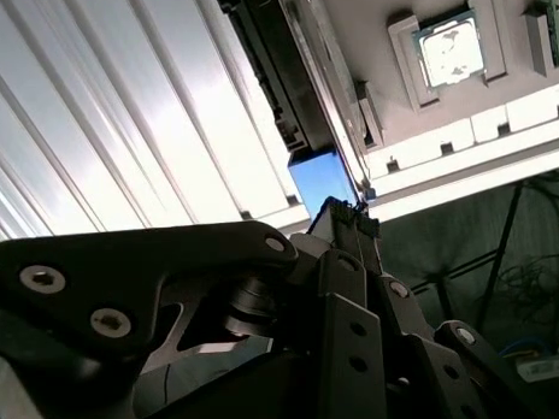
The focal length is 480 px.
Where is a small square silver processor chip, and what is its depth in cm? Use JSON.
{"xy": [448, 45], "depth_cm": 28.3}
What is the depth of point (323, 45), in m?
0.191
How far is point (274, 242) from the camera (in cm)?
11.4
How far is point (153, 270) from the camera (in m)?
0.087
